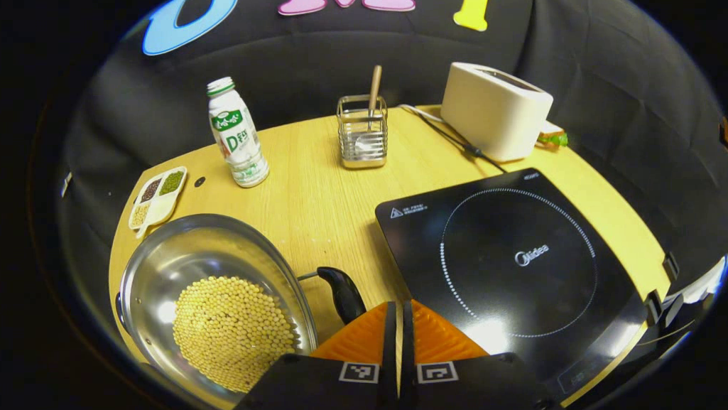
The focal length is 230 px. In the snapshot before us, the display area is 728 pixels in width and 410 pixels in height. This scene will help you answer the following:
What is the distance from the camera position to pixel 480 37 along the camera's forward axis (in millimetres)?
498

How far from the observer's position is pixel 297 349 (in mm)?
181

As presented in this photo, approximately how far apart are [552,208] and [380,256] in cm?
23.2

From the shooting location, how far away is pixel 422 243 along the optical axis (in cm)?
20.9

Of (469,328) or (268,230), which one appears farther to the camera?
(268,230)

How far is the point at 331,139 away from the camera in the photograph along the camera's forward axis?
0.45 metres

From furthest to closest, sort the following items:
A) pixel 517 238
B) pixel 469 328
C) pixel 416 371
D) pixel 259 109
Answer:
pixel 259 109 > pixel 517 238 > pixel 469 328 > pixel 416 371

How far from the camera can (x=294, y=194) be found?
1.138 ft

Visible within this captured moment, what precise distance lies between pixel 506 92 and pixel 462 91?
124 millimetres

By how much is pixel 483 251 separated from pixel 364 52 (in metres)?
0.62

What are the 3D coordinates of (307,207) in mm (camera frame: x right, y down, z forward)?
(-84, 4, 327)

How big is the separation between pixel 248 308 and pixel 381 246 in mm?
187

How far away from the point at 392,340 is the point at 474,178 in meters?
0.33

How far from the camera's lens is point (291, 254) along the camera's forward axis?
272mm

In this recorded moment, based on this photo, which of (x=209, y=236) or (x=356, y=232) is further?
(x=356, y=232)

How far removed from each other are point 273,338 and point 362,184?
27.4 centimetres

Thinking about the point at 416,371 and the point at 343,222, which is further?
the point at 343,222

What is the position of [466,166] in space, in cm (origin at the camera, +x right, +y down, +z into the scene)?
(17.9, -7.8, 36.7)

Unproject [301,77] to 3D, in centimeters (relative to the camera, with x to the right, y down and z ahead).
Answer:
(-17.9, -37.4, 49.8)

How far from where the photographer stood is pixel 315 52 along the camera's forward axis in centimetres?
45.5

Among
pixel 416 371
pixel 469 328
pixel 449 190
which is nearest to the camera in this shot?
pixel 416 371

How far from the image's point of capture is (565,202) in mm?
216

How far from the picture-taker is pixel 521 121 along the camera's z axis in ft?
0.89
